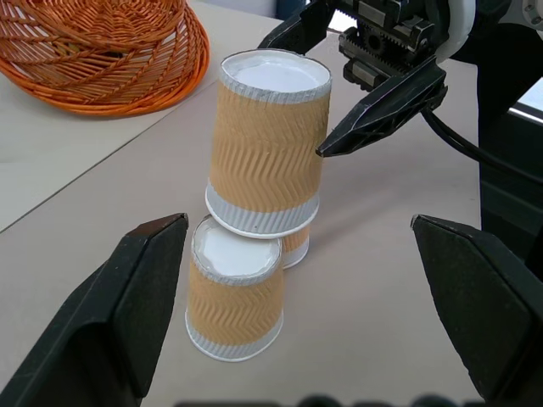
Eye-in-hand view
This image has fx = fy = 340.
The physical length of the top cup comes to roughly 0.099m.
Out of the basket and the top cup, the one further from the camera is the basket.
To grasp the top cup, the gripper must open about 0.051m.
